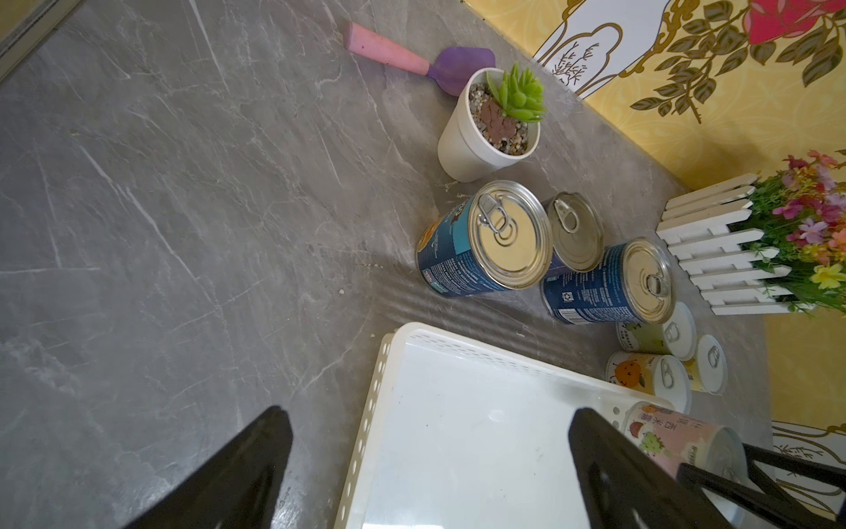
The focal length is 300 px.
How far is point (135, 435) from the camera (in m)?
0.209
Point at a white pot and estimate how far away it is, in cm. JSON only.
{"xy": [471, 158], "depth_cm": 30.7}
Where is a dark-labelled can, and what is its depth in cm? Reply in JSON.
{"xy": [624, 291], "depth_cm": 28.8}
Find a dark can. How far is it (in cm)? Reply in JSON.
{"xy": [571, 214], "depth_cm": 28.0}
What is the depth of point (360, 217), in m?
0.306
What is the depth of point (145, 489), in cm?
20.6
